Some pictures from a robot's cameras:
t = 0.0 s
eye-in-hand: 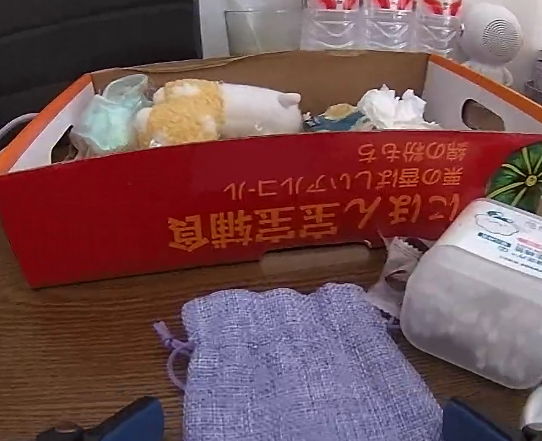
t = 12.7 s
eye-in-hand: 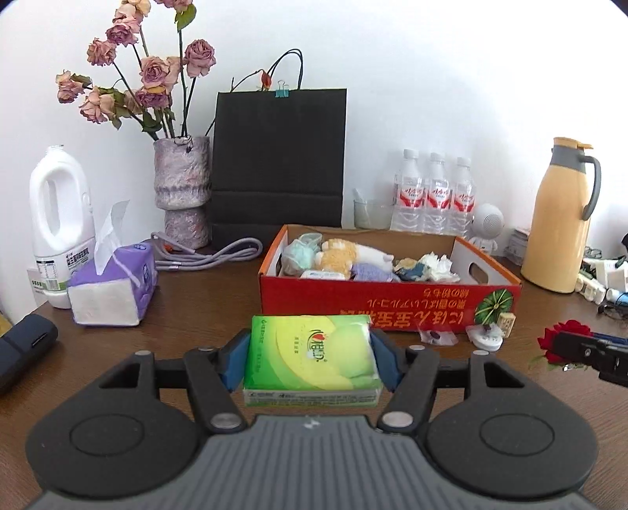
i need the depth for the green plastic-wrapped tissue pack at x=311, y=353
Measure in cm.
about 12.6 centimetres
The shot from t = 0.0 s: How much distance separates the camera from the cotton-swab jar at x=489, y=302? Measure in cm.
about 14.8 centimetres
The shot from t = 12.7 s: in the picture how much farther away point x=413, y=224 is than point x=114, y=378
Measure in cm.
about 51.9 centimetres
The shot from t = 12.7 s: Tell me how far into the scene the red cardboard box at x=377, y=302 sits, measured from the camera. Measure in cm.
about 31.2 centimetres
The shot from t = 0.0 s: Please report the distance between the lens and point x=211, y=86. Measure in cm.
about 35.3 centimetres
